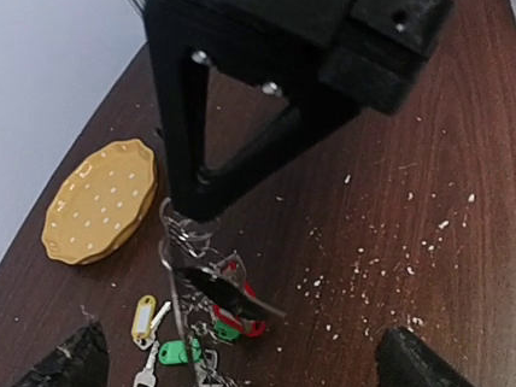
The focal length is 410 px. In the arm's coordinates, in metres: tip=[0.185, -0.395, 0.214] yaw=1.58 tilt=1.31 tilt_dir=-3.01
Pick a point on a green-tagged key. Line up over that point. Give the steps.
Green-tagged key: pixel (174, 351)
Where the gripper would land: below the image
Error right in the image ≈ -0.165 m
Error up in the image ≈ 0.085 m
Image right, in the arm's axes = (cos(yaw), sin(yaw)) = (cos(1.58), sin(1.58)) = (-0.009, 1.000)
Image up, in the arm's axes = (-sin(yaw), cos(yaw)) = (-1.000, -0.009)
Move = error right × image right + error up × image up = -0.165 × (-0.009, 1.000) + 0.085 × (-1.000, -0.009) = (-0.084, -0.166) m
New position = tip + move = (0.185, -0.395) + (-0.084, -0.166) = (0.101, -0.561) m
Length of the move = √((-0.084)² + (-0.166)²) = 0.186 m
Already lined up (within 0.02 m)? 0.186 ≥ 0.02, so no
